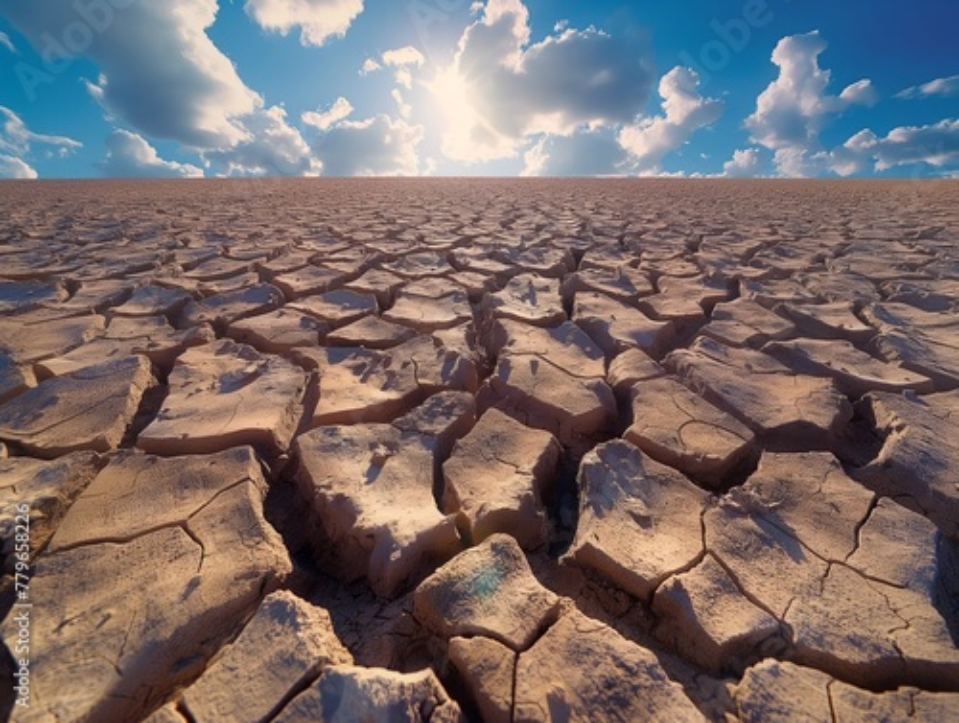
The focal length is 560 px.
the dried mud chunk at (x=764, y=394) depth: 82.5 centimeters
